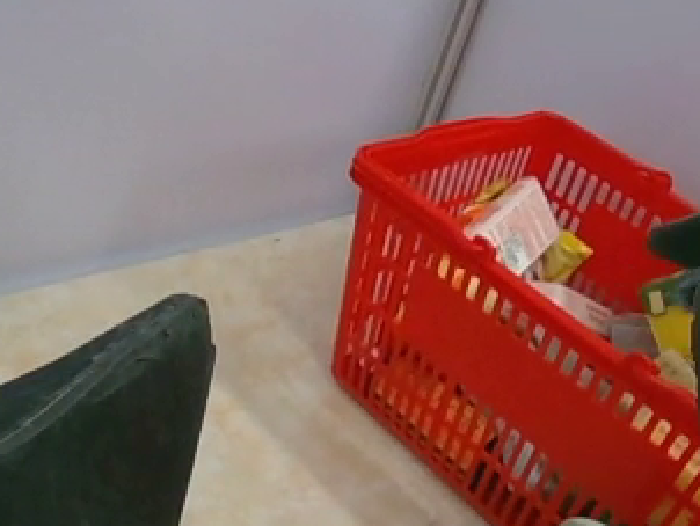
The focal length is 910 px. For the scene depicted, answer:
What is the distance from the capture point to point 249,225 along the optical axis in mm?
1055

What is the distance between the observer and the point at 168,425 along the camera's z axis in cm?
13.2

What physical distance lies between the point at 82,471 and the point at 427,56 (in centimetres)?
103.6

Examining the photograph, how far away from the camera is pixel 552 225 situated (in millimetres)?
922

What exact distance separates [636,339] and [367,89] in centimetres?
42.5

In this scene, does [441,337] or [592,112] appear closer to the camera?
[441,337]

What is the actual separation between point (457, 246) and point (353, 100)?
415 millimetres

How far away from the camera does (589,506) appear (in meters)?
0.691

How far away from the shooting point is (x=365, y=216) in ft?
2.514

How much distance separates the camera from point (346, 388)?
2.840 ft

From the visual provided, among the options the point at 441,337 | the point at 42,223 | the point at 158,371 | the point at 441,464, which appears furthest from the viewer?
the point at 42,223

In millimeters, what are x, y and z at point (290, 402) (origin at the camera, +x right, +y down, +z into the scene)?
(-52, 125, 844)

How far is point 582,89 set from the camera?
98.6 centimetres

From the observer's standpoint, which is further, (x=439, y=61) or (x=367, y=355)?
(x=439, y=61)

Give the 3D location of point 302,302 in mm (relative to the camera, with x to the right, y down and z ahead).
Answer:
(-48, 40, 975)

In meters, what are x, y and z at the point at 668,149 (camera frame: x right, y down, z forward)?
(0.337, -0.120, 0.926)

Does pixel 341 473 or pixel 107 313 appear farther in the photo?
pixel 107 313

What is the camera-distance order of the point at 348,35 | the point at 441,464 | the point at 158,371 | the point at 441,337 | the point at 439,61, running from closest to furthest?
1. the point at 158,371
2. the point at 441,337
3. the point at 441,464
4. the point at 348,35
5. the point at 439,61

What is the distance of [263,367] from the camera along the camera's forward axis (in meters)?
0.874

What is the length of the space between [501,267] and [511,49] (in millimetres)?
465

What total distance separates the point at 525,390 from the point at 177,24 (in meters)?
0.447

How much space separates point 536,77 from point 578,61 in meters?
0.060

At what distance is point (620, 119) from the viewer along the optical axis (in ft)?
3.154
